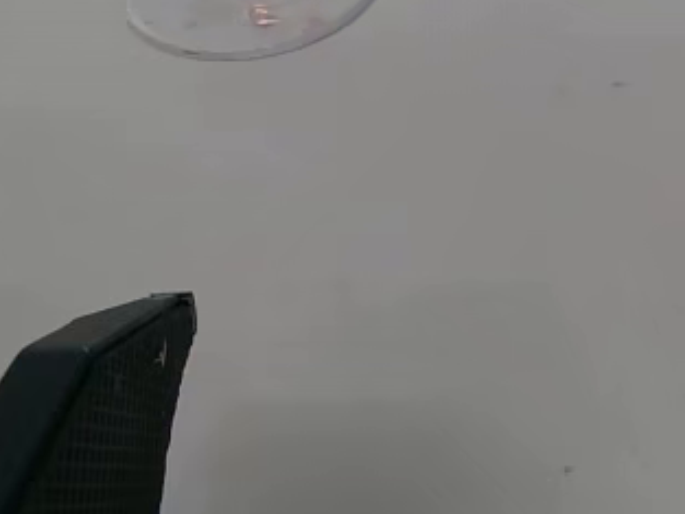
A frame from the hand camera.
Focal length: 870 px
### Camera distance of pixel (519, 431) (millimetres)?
140 millimetres

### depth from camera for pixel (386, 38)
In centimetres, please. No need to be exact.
22 centimetres

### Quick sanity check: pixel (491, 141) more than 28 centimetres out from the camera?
nope

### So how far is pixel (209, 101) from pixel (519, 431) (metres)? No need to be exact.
0.12 metres

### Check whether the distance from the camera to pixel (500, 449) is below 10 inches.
yep

